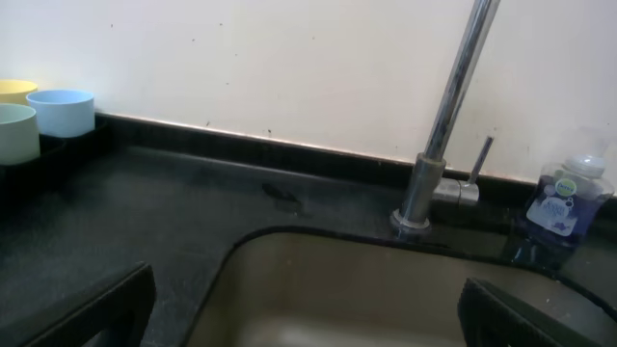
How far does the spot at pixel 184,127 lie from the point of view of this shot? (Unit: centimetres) Depth: 49.7 cm.
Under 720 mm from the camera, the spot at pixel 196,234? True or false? True.
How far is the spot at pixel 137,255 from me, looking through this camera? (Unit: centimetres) The spot at pixel 137,255 sits about 31.1 cm away.
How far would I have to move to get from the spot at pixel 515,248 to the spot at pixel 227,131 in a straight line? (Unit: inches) 17.4 in
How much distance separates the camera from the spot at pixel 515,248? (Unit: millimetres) It's about 409 mm away.
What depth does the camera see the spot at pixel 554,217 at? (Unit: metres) 0.432 m or so.
